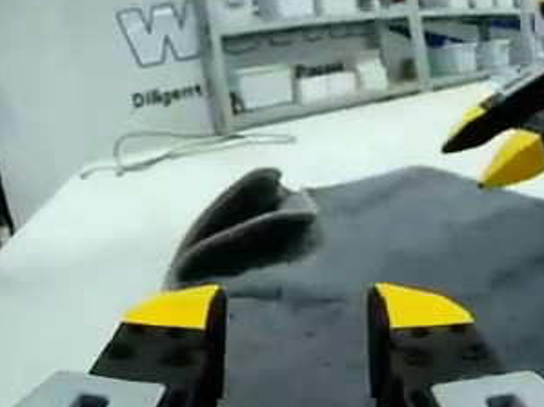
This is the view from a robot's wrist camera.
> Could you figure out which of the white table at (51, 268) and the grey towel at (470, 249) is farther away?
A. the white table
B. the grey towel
A. the white table
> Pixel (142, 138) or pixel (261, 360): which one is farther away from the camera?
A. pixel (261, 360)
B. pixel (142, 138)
B. pixel (142, 138)
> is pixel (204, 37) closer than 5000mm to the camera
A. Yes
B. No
A. Yes
